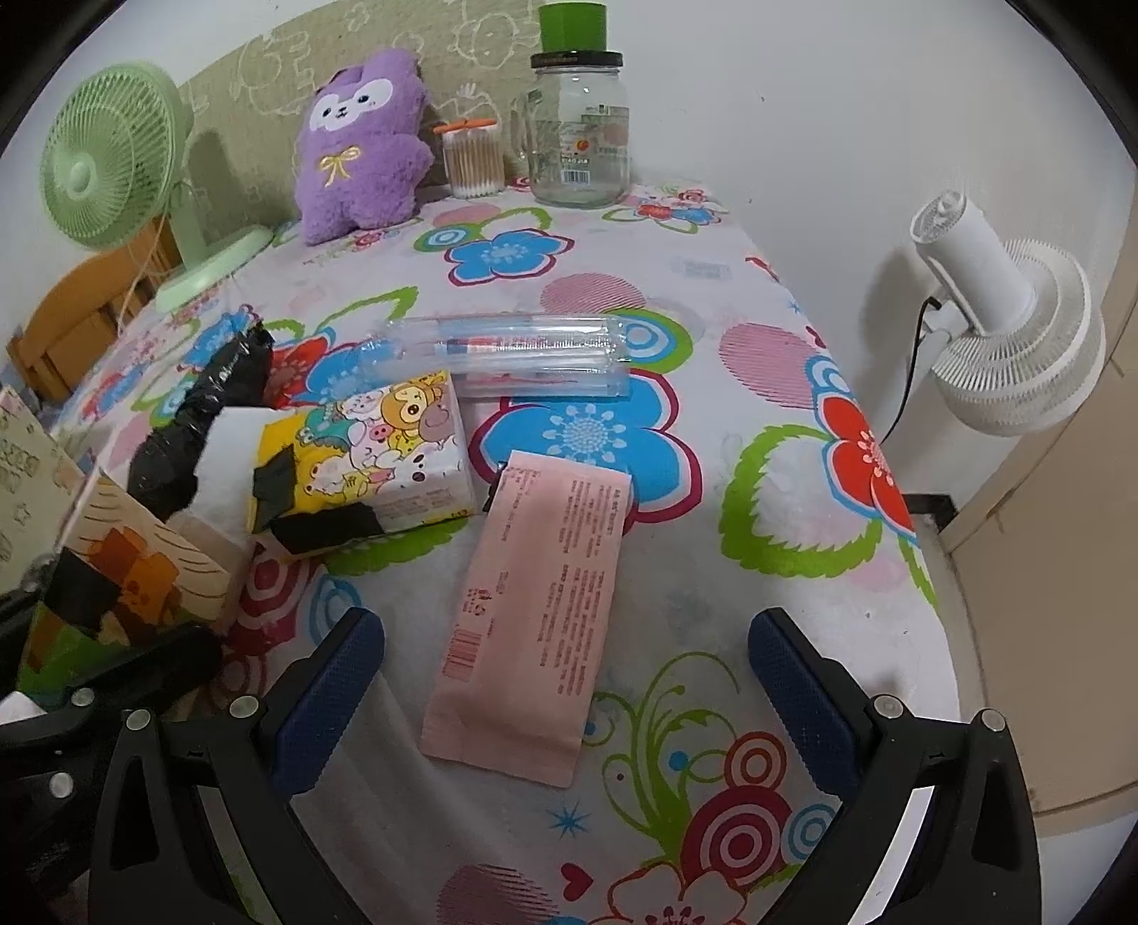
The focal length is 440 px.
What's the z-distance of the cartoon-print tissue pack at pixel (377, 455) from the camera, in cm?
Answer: Depth: 12.1 centimeters.
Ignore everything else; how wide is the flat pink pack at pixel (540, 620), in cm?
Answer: That'd be about 3.8 centimeters.
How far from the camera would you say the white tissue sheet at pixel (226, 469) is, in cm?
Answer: It's 12.6 centimeters away.
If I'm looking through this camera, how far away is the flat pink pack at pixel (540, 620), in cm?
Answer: I'd say 10.7 centimeters.
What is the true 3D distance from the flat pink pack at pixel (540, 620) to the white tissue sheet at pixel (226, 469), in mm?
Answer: Somewhere around 126 millimeters.
